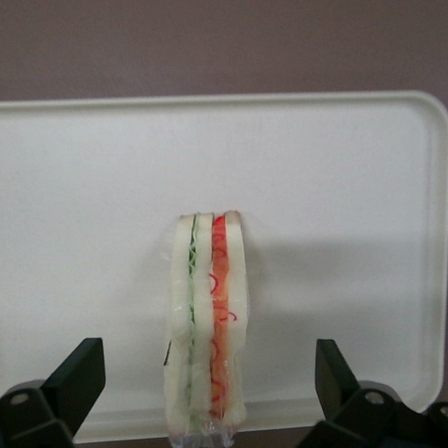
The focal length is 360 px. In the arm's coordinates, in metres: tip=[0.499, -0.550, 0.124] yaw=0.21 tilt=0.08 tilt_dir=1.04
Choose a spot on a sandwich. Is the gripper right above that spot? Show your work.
Sandwich: at (208, 327)
Going straight down, the gripper lands at: (214, 299)
Offset right in the image ~ -0.003 m
Offset up in the image ~ -0.015 m
Image right, in the arm's axes = (cos(yaw), sin(yaw)) = (cos(0.21), sin(0.21)) = (0.978, 0.208)
Image up, in the arm's axes = (-sin(yaw), cos(yaw)) = (-0.208, 0.978)
Move = offset right * image right + offset up * image up = -0.003 * (0.978, 0.208) + (-0.015) * (-0.208, 0.978) = (0.000, -0.015) m
Target = tip + move = (0.499, -0.550) + (0.000, -0.015) = (0.499, -0.565) m
Length of the move = sqrt(0.000**2 + (-0.015)**2) = 0.015 m
Lined up (within 0.02 m)? 0.015 < 0.02, so yes
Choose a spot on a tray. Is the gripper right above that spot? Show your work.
Tray: at (49, 233)
Going straight down, the gripper lands at: (214, 299)
Offset right in the image ~ -0.124 m
Offset up in the image ~ 0.039 m
Image right, in the arm's axes = (cos(yaw), sin(yaw)) = (cos(0.21), sin(0.21)) = (0.978, 0.208)
Image up, in the arm's axes = (-sin(yaw), cos(yaw)) = (-0.208, 0.978)
Move = offset right * image right + offset up * image up = -0.124 * (0.978, 0.208) + 0.039 * (-0.208, 0.978) = (-0.129, 0.012) m
Target = tip + move = (0.499, -0.550) + (-0.129, 0.012) = (0.370, -0.538) m
Length of the move = sqrt((-0.129)**2 + 0.012**2) = 0.130 m
Lined up (within 0.02 m)? 0.130 >= 0.02, so no
